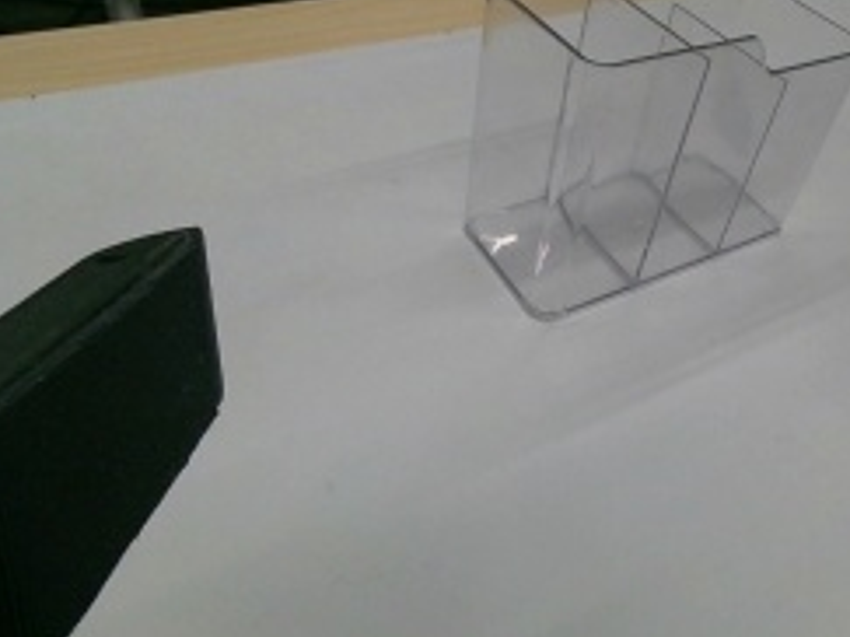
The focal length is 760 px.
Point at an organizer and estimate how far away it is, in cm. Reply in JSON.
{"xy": [669, 75], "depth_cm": 21.3}
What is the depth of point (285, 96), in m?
0.349
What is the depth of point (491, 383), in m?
0.244
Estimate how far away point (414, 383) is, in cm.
24.0
